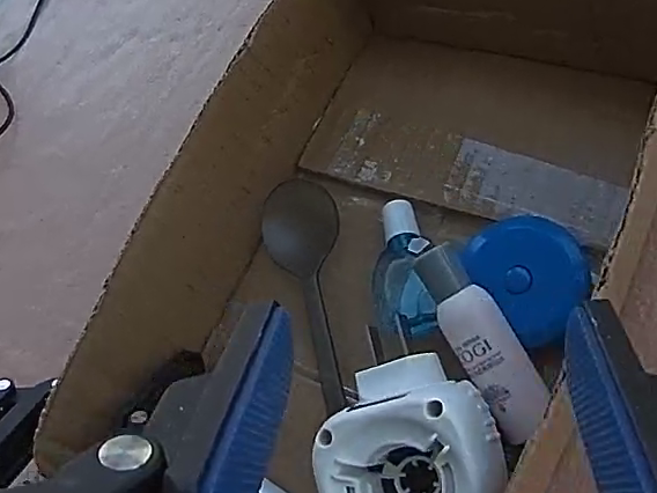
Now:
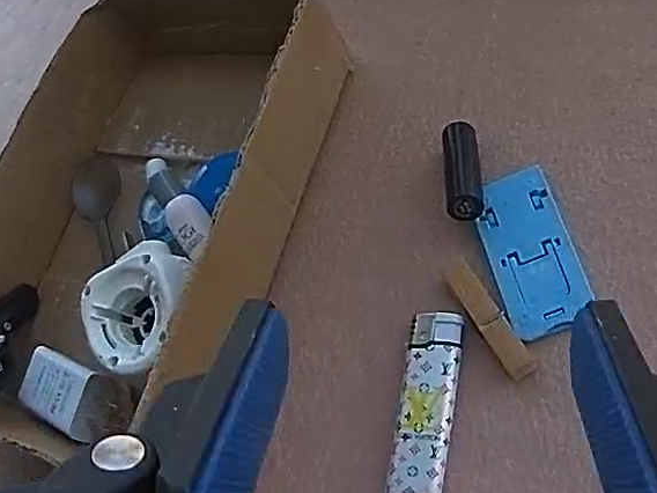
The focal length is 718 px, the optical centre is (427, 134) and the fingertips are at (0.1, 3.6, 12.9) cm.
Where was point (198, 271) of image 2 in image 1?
[530, 446]
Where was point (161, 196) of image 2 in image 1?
[435, 282]
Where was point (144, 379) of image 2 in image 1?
out of view
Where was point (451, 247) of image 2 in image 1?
out of view
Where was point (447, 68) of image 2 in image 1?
out of view
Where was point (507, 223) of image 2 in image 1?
out of view
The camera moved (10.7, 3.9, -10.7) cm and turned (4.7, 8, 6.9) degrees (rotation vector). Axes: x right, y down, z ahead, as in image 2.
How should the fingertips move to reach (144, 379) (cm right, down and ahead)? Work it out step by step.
Match in image 1: out of view, so can't triangulate
Depth by eye ≈ 27.1 cm
Right of the camera ≈ -11.8 cm
Down from the camera ≈ 10.2 cm
Offset = (right, down, depth) − fingertips = (-11.8, 10.2, 27.1) − (0.1, 3.6, 12.9) = (-11.9, 6.6, 14.2) cm
Between the fingers? no
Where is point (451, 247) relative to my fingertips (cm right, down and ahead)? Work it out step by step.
Match in image 1: out of view, so can't triangulate
Depth by eye ≈ 32.4 cm
Right of the camera = (x − centre x) × depth / focal length = (451 − 427) × 32.4 / 718 = 1.1 cm
Down from the camera = (y − centre y) × depth / focal length = (247 − 134) × 32.4 / 718 = 5.1 cm
Offset = (right, down, depth) − fingertips = (1.1, 5.1, 32.4) − (0.1, 3.6, 12.9) = (1.0, 1.5, 19.5) cm
Between the fingers? no
